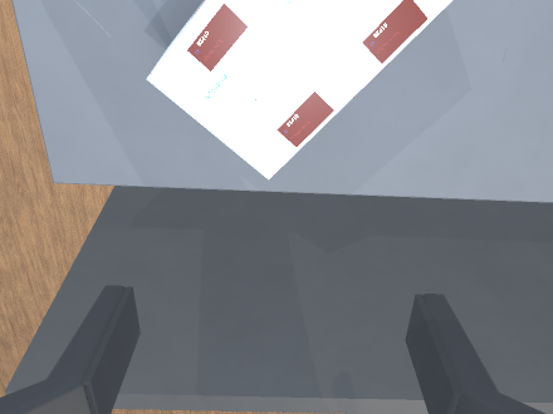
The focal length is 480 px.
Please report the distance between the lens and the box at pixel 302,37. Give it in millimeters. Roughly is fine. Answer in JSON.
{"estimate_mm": 292}
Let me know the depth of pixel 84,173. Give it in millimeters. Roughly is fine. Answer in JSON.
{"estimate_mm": 428}
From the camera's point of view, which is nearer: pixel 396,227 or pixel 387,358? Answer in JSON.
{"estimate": "pixel 387,358"}
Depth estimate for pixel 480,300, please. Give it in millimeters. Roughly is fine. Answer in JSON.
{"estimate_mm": 500}
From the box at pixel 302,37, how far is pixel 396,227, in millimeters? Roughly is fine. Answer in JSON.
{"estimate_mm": 376}
